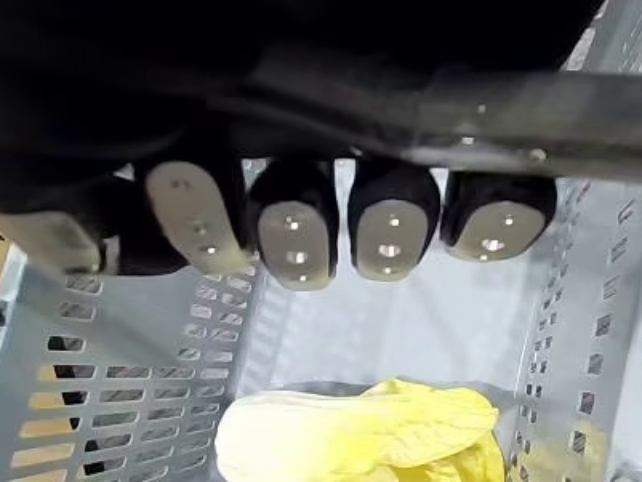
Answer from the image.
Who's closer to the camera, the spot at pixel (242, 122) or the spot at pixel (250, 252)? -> The spot at pixel (242, 122).
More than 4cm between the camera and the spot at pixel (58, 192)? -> Yes.
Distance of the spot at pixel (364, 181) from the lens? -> Around 7.7cm.
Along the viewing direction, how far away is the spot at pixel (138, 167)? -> Around 7.2cm.
